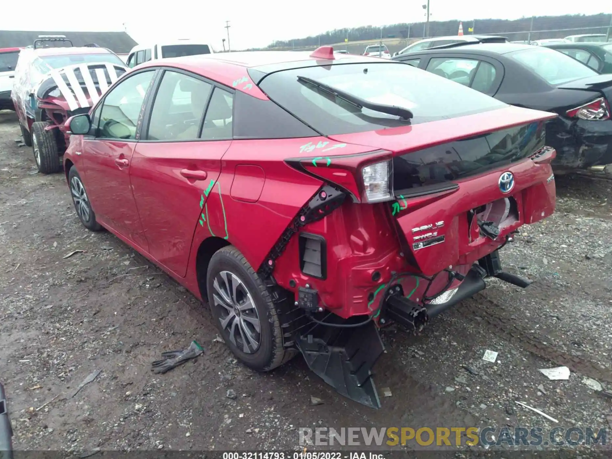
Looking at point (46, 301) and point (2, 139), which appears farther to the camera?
point (2, 139)

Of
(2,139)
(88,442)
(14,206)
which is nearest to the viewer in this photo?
(88,442)

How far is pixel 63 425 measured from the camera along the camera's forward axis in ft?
8.22

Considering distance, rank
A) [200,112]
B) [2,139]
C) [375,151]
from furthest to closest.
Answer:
1. [2,139]
2. [200,112]
3. [375,151]

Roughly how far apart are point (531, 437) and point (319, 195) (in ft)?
5.33

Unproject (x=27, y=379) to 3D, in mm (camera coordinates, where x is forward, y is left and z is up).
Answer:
(2848, 1722, -927)

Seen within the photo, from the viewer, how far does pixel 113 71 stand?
784cm

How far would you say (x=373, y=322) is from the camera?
2.32m

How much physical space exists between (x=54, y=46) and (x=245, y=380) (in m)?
18.0

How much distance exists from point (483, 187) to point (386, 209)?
55 cm

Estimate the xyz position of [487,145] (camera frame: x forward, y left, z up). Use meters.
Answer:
(2.27, -0.90, 0.42)

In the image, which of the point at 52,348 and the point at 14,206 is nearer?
the point at 52,348

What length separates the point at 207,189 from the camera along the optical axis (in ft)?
8.56

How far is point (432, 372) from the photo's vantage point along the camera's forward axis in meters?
2.75

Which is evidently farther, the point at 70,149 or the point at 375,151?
the point at 70,149

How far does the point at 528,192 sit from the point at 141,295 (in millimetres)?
2946

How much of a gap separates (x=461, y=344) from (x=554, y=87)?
380cm

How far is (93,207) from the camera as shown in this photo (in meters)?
4.52

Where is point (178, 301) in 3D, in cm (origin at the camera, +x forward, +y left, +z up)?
(363, 101, -57)

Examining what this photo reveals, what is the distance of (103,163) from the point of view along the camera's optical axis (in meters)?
3.81

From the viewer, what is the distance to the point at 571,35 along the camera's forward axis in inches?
1005

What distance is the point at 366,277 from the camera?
80.6 inches

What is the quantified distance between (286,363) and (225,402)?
18.0 inches
